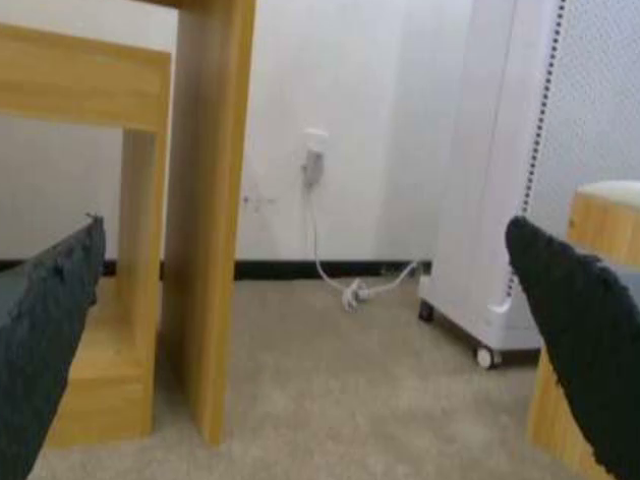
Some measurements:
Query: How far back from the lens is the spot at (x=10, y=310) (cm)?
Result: 8
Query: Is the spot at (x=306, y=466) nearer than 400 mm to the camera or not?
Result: No.
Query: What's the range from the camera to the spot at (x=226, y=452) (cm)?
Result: 85
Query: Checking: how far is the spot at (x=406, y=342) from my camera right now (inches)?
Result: 55
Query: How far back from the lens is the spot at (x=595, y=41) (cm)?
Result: 120
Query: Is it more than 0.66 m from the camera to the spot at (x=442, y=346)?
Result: Yes.
